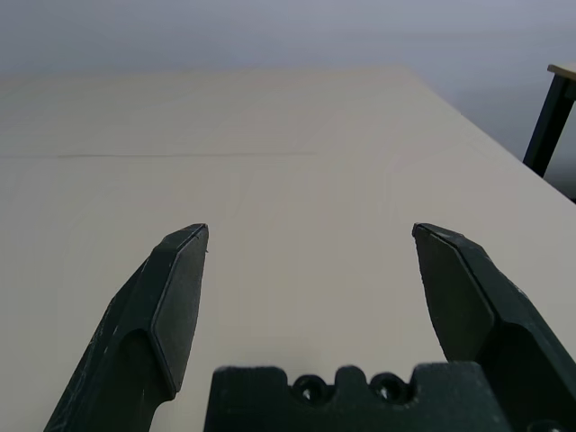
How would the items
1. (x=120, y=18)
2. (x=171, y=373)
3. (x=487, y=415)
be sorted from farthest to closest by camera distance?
1. (x=120, y=18)
2. (x=171, y=373)
3. (x=487, y=415)

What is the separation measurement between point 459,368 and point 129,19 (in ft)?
2.997

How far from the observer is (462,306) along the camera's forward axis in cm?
9.0

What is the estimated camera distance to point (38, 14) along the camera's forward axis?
75.2 centimetres

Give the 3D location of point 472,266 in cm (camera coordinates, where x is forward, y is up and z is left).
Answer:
(8.9, -1.3, -4.8)

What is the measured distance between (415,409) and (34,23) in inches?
39.55

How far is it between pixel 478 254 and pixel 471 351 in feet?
0.083

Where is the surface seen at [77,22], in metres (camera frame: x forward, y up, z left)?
(0.763, 0.420, 0.444)

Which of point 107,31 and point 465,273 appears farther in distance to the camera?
point 107,31

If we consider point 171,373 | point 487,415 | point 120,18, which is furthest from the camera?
point 120,18

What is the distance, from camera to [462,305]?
0.090 metres

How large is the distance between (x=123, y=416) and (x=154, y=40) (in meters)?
0.880

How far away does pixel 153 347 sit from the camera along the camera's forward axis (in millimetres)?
77

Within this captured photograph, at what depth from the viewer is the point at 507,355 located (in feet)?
0.254

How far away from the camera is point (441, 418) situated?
0.177ft

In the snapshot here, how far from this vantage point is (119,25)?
0.769 m

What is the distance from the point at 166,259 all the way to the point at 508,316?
0.267ft

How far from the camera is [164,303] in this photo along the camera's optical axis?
82mm

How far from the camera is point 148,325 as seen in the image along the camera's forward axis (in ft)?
0.245

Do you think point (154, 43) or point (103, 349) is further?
point (154, 43)

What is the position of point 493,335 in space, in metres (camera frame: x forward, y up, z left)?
(0.077, -0.026, -0.047)

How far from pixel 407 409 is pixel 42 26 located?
995 mm

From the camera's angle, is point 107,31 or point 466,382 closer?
point 466,382
